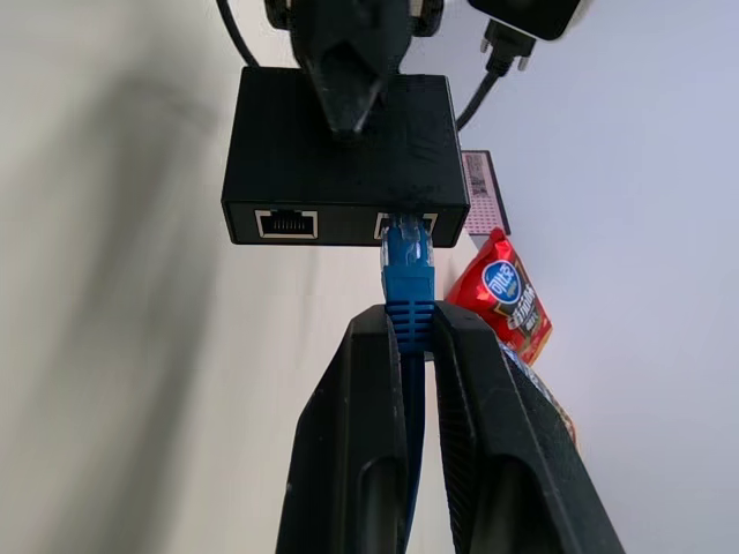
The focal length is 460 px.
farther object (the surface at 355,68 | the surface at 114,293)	the surface at 114,293
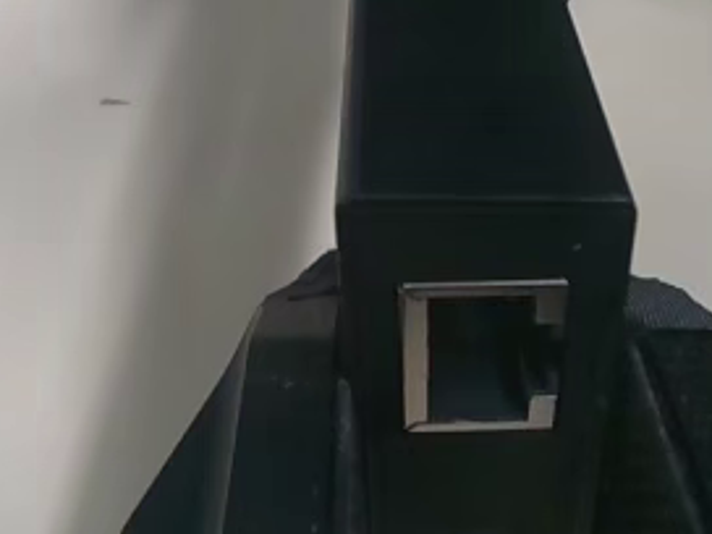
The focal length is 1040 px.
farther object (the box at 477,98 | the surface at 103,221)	the surface at 103,221
